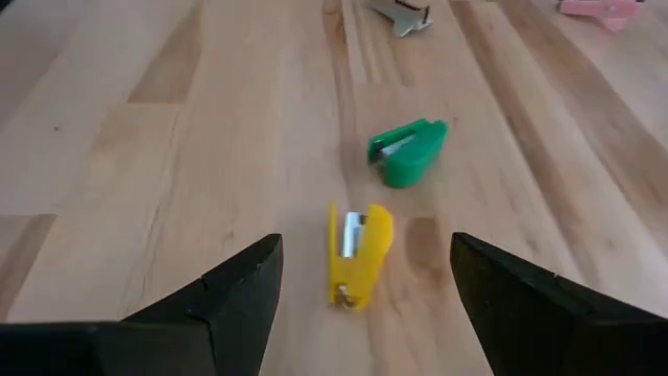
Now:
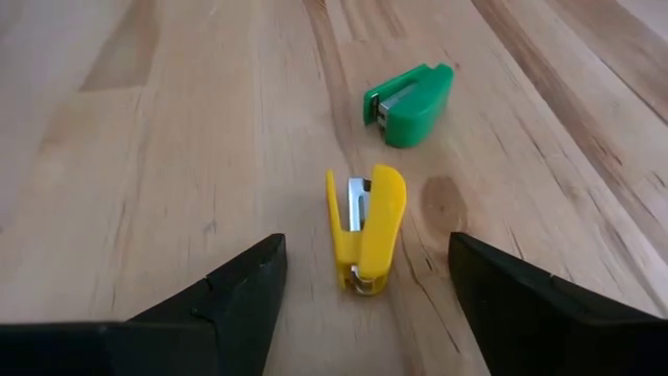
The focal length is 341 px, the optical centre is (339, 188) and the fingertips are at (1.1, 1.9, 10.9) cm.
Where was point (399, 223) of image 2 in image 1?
[385, 254]
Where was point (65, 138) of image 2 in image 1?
[112, 142]
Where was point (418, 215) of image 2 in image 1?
[401, 250]
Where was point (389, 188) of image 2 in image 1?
[380, 224]
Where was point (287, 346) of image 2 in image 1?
[281, 347]
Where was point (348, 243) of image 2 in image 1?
[340, 266]
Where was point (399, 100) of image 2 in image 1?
[399, 148]
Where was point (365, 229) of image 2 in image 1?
[356, 256]
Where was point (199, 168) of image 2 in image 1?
[223, 185]
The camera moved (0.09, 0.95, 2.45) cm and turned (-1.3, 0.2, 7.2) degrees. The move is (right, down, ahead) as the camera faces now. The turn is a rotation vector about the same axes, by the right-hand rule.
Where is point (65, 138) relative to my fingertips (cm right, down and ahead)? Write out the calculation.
In image 1: (112, 142)
Lens distortion: small
With the camera's turn undone = (112, 142) rotated by (1.3, -0.2, -7.2) degrees = (105, 163)
Shift in x = 105 - 65 = 40 px
Pixels from centre = 105 - 339 = -234 px
Depth = (focal length · move right - pixels from centre · move ahead) / shift = (341 · 0.09 - (-234) · 2.45) / 40 = (30.69 - (-573.3)) / 40 = 603.99 / 40 = 15.1 cm
Right of the camera ≈ -12.4 cm
Down from the camera ≈ -2.2 cm
From the fingertips = (right, down, depth) - fingertips = (-12.4, -2.2, 15.1) - (1.1, 1.9, 10.9) = (-13.5, -4.1, 4.2) cm
Between the fingers? no
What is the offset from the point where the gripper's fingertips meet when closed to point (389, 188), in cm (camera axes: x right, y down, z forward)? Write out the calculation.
In image 1: (380, 224)
Lens distortion: small
With the camera's turn undone = (380, 224) rotated by (1.3, -0.2, -7.2) degrees = (382, 211)
Shift in y = 211 - 188 = 23 px
Pixels from centre = 211 - 188 = 23 px
Depth = (focal length · move down - pixels from centre · move ahead) / shift = (341 · 0.95 - 23 · 2.45) / 23 = (323.95 - 56.35) / 23 = 267.6 / 23 = 11.6 cm
Right of the camera = (x - centre x) · depth / focal length = (389 - 339) · 11.6 / 341 = 1.7 cm
Down from the camera = (y - centre y) · depth / focal length = (188 - 188) · 11.6 / 341 = 0.0 cm
From the fingertips = (right, down, depth) - fingertips = (1.7, 0.0, 11.6) - (1.1, 1.9, 10.9) = (0.6, -1.9, 0.7) cm
Between the fingers? maybe
